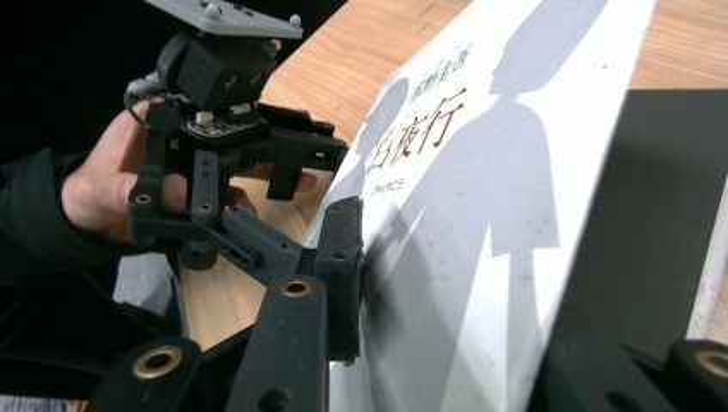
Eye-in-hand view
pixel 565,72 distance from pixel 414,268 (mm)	51
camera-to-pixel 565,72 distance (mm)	74
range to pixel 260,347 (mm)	54
